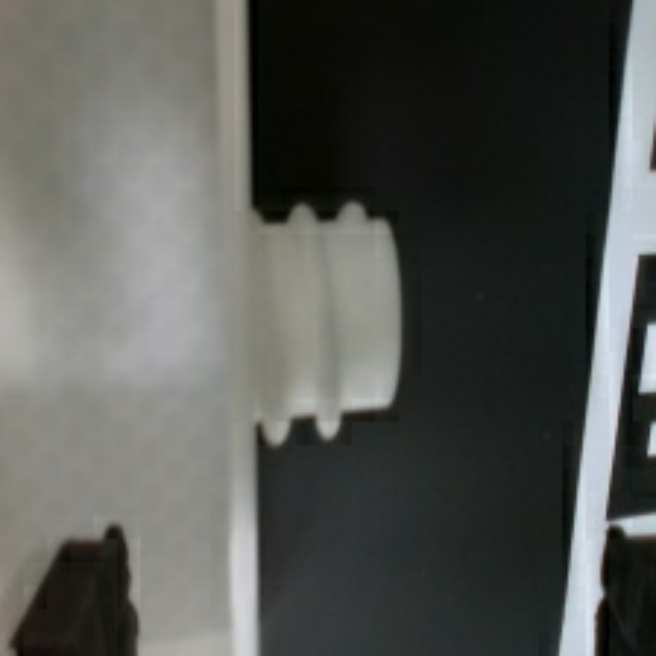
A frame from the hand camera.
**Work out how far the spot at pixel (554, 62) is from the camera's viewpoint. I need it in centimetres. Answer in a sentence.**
The estimated depth of the spot at pixel (554, 62) from the camera is 11.7 centimetres.

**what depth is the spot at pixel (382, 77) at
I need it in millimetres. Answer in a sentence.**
From where the picture was taken, the spot at pixel (382, 77) is about 110 millimetres away.

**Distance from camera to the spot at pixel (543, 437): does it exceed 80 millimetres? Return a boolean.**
true

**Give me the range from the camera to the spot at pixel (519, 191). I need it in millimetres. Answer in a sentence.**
The estimated depth of the spot at pixel (519, 191) from the camera is 122 millimetres.

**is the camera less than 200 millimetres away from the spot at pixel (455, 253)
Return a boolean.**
true

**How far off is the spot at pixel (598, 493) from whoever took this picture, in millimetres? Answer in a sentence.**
The camera sees the spot at pixel (598, 493) at a depth of 144 millimetres.

